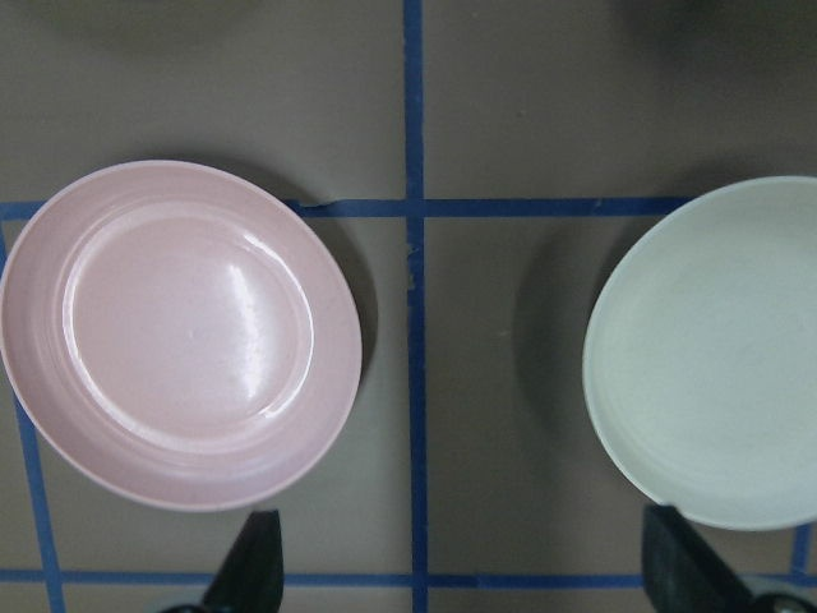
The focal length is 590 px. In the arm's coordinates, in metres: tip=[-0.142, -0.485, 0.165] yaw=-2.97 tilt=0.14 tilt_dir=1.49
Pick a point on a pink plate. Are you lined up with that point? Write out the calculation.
Pink plate: at (180, 316)
Going straight down, the gripper lands at: (444, 335)
Gap right in the picture ≈ -0.148 m
Gap up in the picture ≈ 0.011 m
Picture right, in the arm's axes = (cos(yaw), sin(yaw)) = (cos(-2.97), sin(-2.97)) = (-0.985, -0.171)
Picture up, in the arm's axes = (-sin(yaw), cos(yaw)) = (0.171, -0.985)
Move = gap right * picture right + gap up * picture up = -0.148 * (-0.985, -0.171) + 0.011 * (0.171, -0.985) = (0.148, 0.014) m
Target = tip + move = (-0.142, -0.485) + (0.148, 0.014) = (0.006, -0.471) m
Distance to move = sqrt(0.148^2 + 0.014^2) = 0.149 m
Lined up (within 0.02 m)? 0.149 >= 0.02, so no
